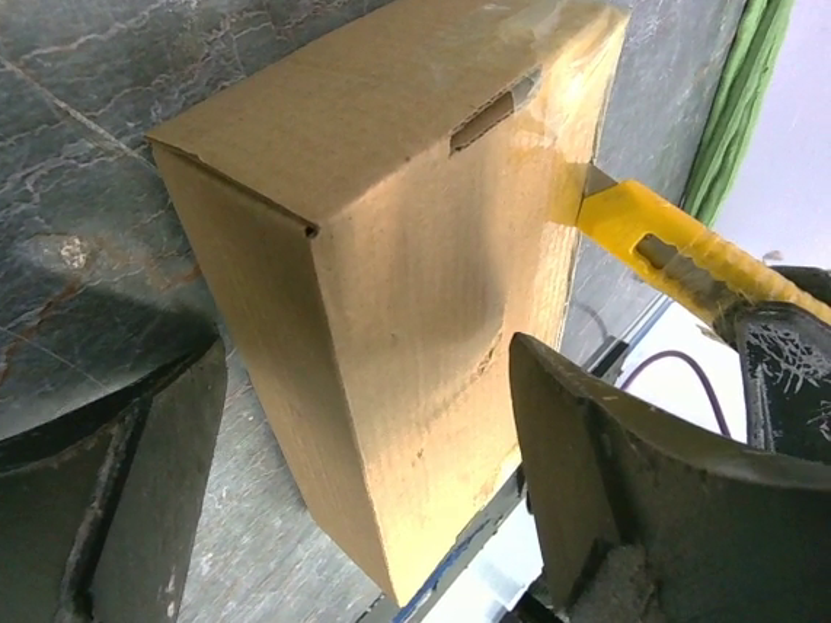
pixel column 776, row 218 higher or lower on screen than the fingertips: Higher.
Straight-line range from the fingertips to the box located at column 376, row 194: 7.1 cm.
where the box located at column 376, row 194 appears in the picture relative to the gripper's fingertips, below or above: Above.
